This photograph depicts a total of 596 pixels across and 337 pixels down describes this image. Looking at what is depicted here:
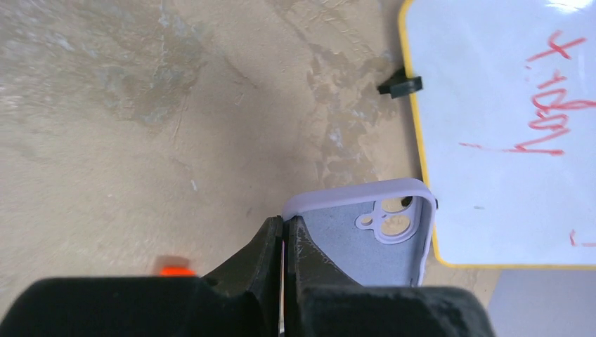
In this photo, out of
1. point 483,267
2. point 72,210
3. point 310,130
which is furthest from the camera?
point 483,267

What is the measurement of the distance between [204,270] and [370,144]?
203 millimetres

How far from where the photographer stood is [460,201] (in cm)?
35.8

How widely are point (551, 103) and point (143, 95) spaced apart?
0.337 m

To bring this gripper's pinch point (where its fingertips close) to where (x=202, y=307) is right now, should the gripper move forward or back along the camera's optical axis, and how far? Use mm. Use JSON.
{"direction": "back", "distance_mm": 112}

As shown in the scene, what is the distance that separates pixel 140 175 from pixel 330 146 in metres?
0.165

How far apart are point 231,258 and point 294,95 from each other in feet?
0.624

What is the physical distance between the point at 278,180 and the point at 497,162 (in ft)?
0.768

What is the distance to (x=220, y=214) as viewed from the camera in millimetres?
243

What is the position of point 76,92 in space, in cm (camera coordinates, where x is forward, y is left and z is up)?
(17.4, 13.2, 4.6)

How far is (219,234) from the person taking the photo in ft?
0.808

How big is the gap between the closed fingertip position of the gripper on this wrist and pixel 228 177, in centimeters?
10.7

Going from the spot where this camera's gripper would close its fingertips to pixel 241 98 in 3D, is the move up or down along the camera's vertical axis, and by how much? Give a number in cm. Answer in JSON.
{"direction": "up", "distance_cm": 8.1}

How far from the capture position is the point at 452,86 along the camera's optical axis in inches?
11.45

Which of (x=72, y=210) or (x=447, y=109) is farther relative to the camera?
(x=447, y=109)

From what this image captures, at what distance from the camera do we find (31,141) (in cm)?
16.8

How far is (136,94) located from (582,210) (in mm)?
429

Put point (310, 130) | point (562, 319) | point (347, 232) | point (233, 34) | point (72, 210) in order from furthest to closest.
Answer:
point (562, 319)
point (310, 130)
point (233, 34)
point (72, 210)
point (347, 232)

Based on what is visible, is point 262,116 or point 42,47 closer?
point 42,47

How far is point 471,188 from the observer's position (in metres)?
0.344

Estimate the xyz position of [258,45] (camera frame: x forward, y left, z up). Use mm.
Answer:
(229, 34, 95)

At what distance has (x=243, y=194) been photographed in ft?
0.820

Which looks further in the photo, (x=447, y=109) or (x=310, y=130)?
(x=447, y=109)

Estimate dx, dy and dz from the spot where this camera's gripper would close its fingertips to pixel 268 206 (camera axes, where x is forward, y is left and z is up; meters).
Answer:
(0.118, 0.023, -0.006)

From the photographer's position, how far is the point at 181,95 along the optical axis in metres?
0.207

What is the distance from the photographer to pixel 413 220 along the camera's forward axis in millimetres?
155

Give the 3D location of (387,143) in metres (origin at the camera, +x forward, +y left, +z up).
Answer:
(0.337, -0.095, 0.031)
